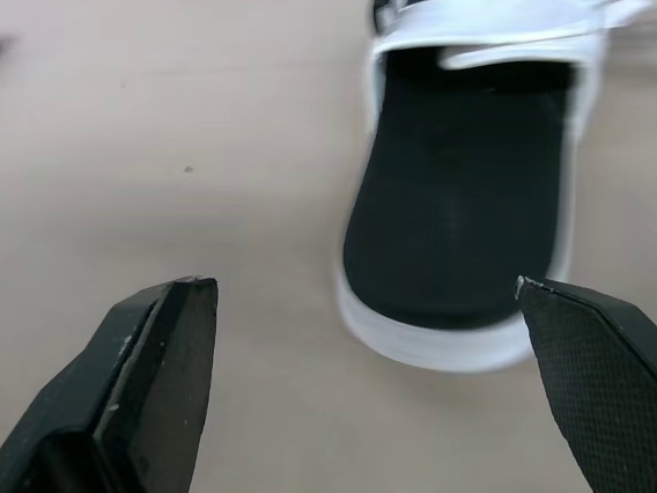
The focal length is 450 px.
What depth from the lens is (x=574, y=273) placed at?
15.4 cm

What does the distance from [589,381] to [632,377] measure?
0.035 ft

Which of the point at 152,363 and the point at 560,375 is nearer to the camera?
the point at 152,363

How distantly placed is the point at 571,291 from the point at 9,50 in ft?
1.479

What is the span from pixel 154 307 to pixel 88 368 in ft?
0.049

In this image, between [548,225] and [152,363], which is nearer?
[152,363]

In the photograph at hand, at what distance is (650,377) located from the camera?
6.1 cm

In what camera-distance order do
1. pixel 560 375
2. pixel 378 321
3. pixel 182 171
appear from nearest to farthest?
1. pixel 560 375
2. pixel 378 321
3. pixel 182 171

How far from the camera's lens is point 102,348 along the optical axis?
6.3cm

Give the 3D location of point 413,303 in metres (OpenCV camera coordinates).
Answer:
(0.026, 0.018, 0.139)

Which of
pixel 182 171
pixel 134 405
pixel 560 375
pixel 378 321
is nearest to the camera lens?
pixel 134 405

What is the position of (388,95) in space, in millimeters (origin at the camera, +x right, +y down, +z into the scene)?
(24, -62, 184)

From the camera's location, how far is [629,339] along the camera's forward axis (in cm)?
6.7

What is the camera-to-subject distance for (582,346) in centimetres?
7.7

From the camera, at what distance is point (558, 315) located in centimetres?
8.6

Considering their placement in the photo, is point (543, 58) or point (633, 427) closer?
point (633, 427)

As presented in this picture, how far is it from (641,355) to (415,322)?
7.6 centimetres

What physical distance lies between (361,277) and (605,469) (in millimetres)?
89

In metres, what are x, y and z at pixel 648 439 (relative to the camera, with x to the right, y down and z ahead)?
(0.044, 0.027, 0.062)

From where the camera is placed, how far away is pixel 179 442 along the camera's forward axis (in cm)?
6.9

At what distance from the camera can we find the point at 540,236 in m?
0.142

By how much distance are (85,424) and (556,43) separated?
7.32 inches

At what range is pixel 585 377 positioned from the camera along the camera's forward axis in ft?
0.249
